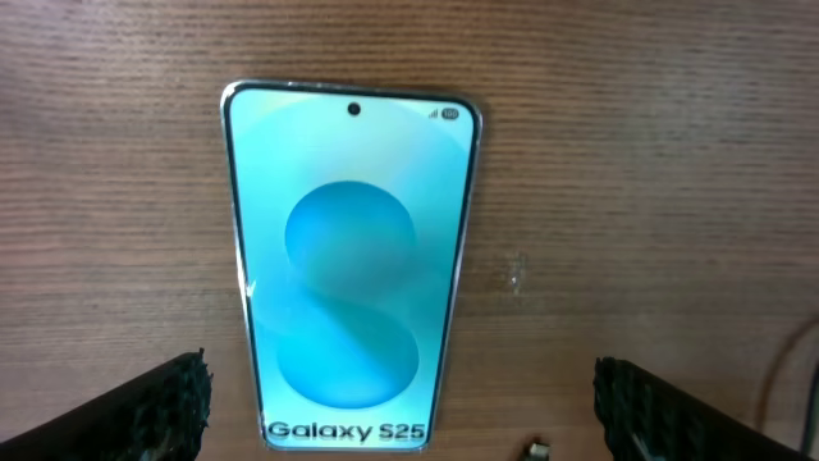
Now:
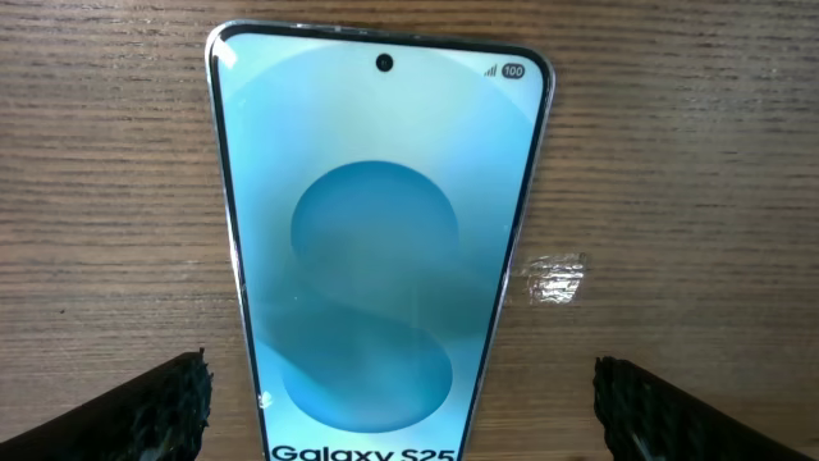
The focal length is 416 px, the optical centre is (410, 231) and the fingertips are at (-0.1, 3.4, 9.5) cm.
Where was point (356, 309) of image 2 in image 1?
[337, 302]
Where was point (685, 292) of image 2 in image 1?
[610, 285]
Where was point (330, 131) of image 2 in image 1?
[314, 160]
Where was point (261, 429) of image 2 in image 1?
[259, 410]
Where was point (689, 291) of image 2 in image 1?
[613, 284]
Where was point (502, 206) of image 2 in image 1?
[448, 217]
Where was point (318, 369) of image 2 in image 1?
[307, 354]
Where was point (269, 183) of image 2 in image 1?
[267, 201]
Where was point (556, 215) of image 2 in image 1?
[496, 223]
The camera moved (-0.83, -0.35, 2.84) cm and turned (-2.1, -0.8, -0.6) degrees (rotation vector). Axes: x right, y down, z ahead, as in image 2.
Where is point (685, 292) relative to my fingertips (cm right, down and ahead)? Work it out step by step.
Match in image 1: (610, 285)
Lens distortion: small
Without the rotation = (610, 285) rotated by (2.1, 0.8, 0.6) degrees = (616, 272)
Parallax in x = 616 - 685 = -69 px
Pixels from centre = 616 - 410 = 206 px
Depth = (focal length × move right - pixels from centre × move ahead) / parallax = (416 × (-0.83) - 206 × 2.84) / (-69) = (-345.28 - 585.04) / (-69) = -930.32 / (-69) = 13.5 cm
Right of the camera = (x - centre x) × depth / focal length = (685 - 410) × 13.5 / 416 = 8.9 cm
Down from the camera = (y - centre y) × depth / focal length = (292 - 231) × 13.5 / 416 = 2.0 cm
From the fingertips = (right, down, depth) - fingertips = (8.9, 2.0, 13.5) - (-0.1, 3.4, 9.5) = (9.0, -1.4, 4.0) cm
Between the fingers? no
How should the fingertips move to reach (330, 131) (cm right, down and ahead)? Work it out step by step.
Match in image 1: (314, 160)
Lens distortion: small
Without the rotation = (314, 160) rotated by (2.1, 0.8, 0.6) degrees = (320, 143)
Parallax in y = 143 - 131 = 12 px
Pixels from centre = 143 - 231 = -88 px
Depth = (focal length × move down - pixels from centre × move ahead) / parallax = (416 × (-0.35) - (-88) × 2.84) / 12 = (-145.6 - (-249.92)) / 12 = 104.32 / 12 = 8.7 cm
Right of the camera = (x - centre x) × depth / focal length = (330 - 410) × 8.7 / 416 = -1.7 cm
Down from the camera = (y - centre y) × depth / focal length = (131 - 231) × 8.7 / 416 = -2.1 cm
From the fingertips = (right, down, depth) - fingertips = (-1.7, -2.1, 8.7) - (-0.1, 3.4, 9.5) = (-1.6, -5.5, -0.8) cm
Between the fingers? no
